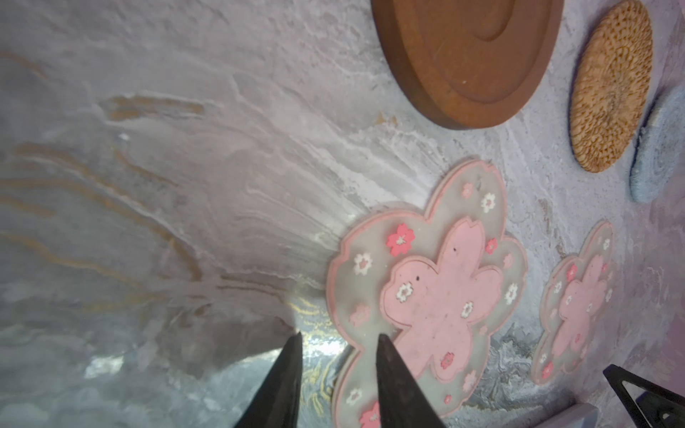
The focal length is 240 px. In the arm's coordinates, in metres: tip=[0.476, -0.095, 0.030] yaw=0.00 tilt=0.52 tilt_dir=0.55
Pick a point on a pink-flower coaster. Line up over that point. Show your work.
Pink-flower coaster: pixel (579, 290)
Spot straight below the gripper: (323, 326)
Error right in the image ~ 0.257 m
Error up in the image ~ -0.045 m, ignoring height (the point only appears above the landing spot because of the viewpoint)
Image right, in the arm's axes = (cos(yaw), sin(yaw)) = (cos(0.00), sin(0.00)) = (1.000, 0.000)
Image up, in the arm's axes = (-sin(yaw), cos(yaw)) = (0.000, 1.000)
Move = error right * image right + error up * image up = 0.257 * (1.000, 0.000) + (-0.045) * (0.000, 1.000) = (0.257, -0.045) m
Target = tip + move = (0.476, -0.095) + (0.257, -0.045) = (0.733, -0.140) m
Length of the move = sqrt(0.257**2 + (-0.045)**2) = 0.261 m
Lined up before the move (within 0.02 m)? 0.261 >= 0.02, so no
